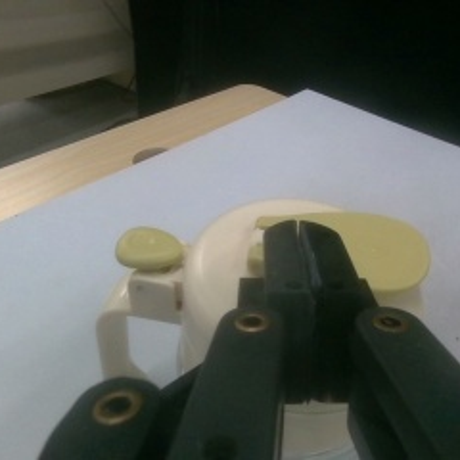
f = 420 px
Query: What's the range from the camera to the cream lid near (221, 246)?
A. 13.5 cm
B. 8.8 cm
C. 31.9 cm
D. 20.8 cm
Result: A
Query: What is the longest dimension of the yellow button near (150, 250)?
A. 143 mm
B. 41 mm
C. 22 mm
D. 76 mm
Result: C
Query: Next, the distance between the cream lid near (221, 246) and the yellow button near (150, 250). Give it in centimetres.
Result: 2.3 cm.
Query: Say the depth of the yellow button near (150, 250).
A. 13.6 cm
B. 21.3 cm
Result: A
